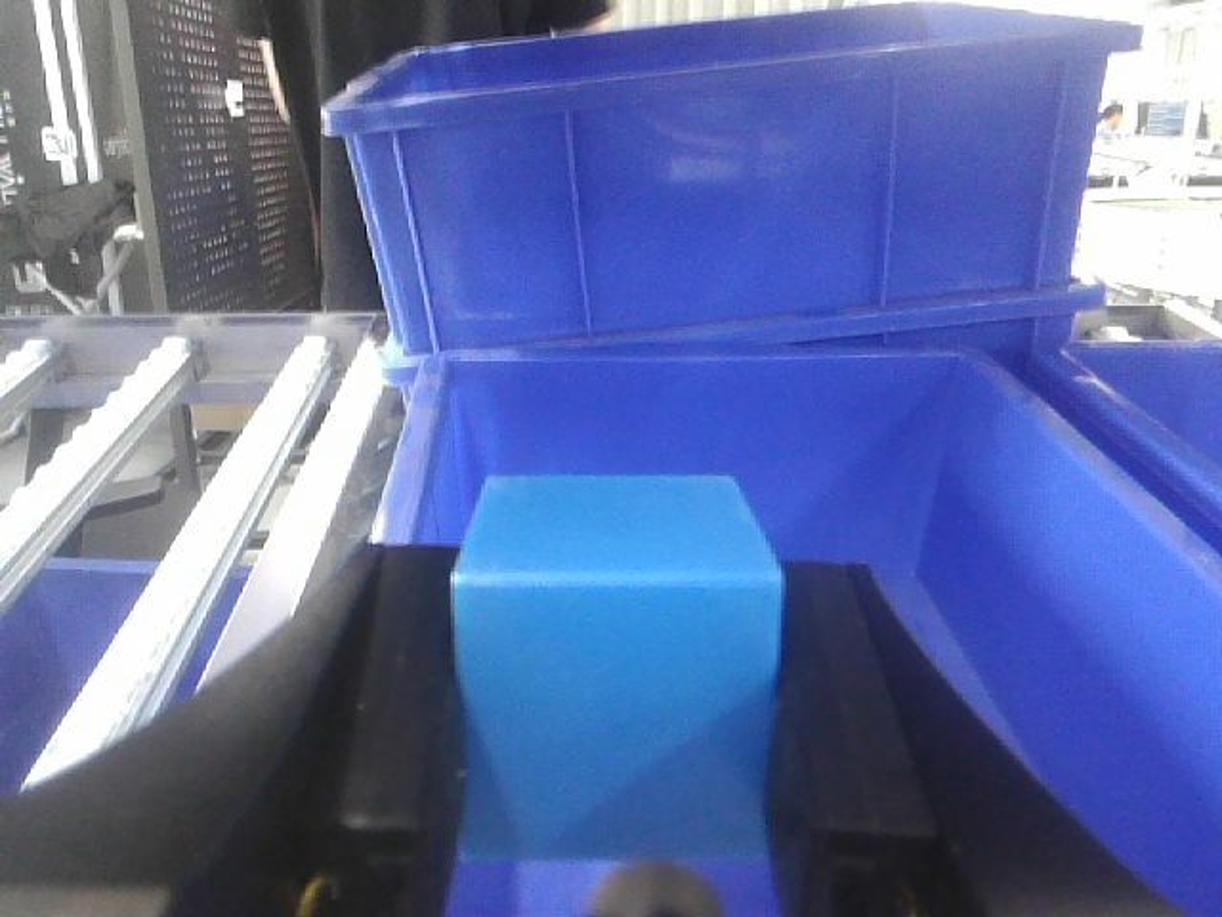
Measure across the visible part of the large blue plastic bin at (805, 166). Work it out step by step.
Actual size: about 42.2 cm
Edge pixels: (364, 208), (1090, 140)
Size in pixels = sqrt((1090 - 364)^2 + (208 - 140)^2) = 729 px
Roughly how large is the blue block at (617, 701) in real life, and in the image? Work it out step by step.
Actual size: about 4.5 cm
Edge pixels: (617, 478), (617, 856)
Size in pixels = 856 - 478 = 378 px
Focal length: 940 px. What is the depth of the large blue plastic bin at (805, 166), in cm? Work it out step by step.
Distance from the camera = focal length * actual size / size in pixels = 940 * 42.2 / 729 = 54.4 cm
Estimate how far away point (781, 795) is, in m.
0.10
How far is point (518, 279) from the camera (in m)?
0.56
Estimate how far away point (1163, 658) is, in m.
0.38
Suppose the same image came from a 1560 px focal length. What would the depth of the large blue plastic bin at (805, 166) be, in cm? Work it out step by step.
Distance from the camera = focal length * actual size / size in pixels = 1560 * 42.2 / 729 = 90.3 cm
